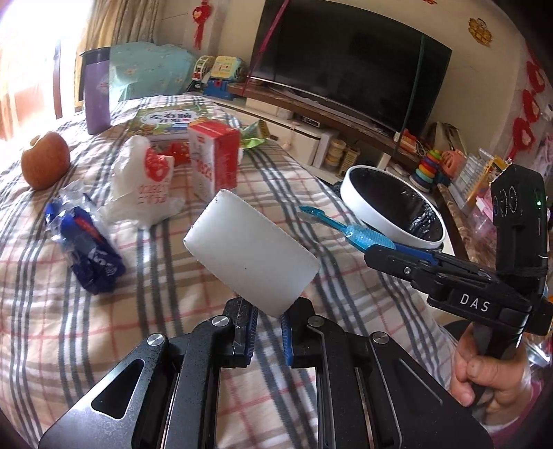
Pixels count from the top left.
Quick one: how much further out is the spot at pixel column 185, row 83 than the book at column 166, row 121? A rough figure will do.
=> 103 cm
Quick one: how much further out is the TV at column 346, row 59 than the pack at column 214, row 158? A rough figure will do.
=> 72 cm
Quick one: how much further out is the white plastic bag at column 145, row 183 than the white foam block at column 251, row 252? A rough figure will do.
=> 8 cm
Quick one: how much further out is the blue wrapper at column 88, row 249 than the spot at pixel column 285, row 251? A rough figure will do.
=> 3 cm
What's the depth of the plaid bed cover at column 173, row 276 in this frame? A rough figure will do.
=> 16 cm
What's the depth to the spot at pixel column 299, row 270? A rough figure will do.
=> 8 cm
